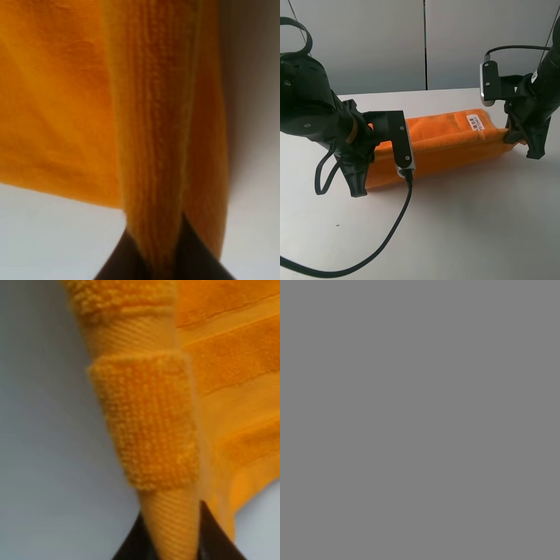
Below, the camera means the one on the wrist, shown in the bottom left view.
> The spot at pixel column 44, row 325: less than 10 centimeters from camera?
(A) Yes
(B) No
B
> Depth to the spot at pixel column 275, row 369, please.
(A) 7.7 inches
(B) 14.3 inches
A
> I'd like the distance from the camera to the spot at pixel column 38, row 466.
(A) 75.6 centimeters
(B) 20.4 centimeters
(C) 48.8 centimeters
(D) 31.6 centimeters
B
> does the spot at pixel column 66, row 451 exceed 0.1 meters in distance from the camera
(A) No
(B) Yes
B
